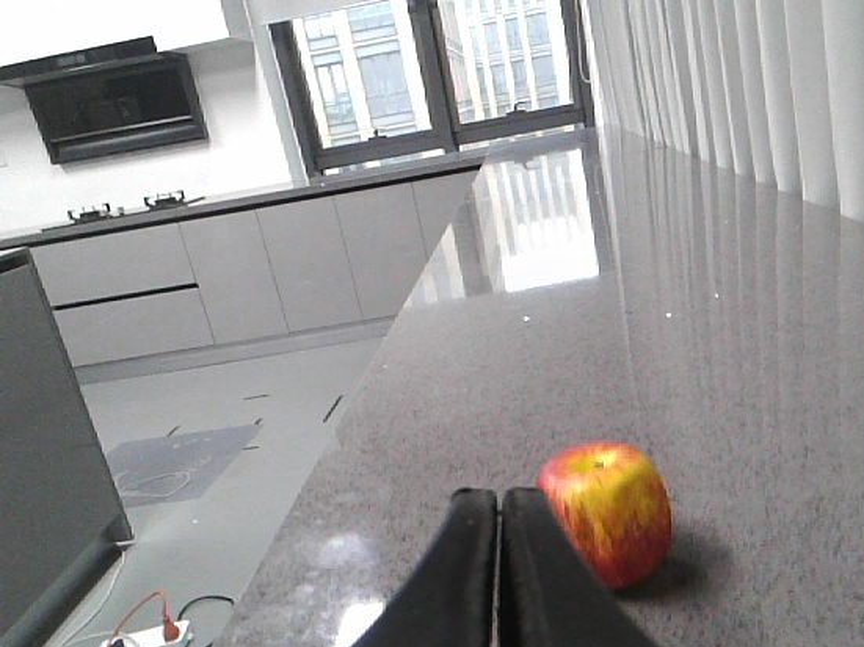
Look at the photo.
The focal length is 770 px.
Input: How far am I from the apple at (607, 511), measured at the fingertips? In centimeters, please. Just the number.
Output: 27.9
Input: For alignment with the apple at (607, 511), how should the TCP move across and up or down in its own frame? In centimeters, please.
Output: right 5.7, down 14.4
